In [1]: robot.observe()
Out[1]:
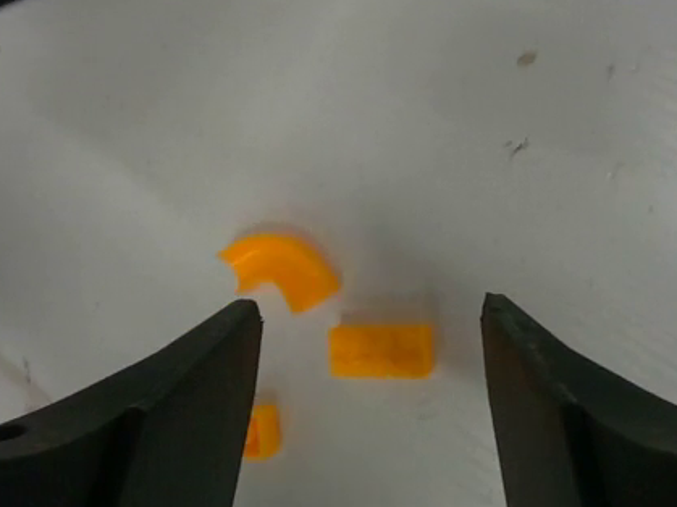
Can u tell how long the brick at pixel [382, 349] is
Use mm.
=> 34
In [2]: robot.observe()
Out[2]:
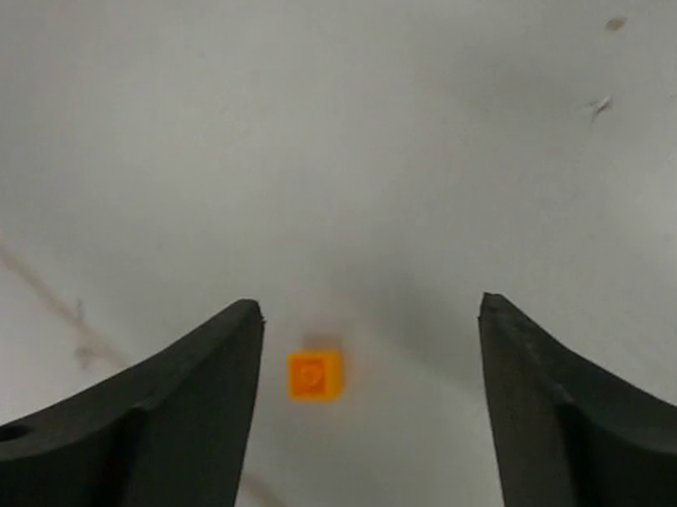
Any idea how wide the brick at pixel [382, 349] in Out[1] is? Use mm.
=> 17
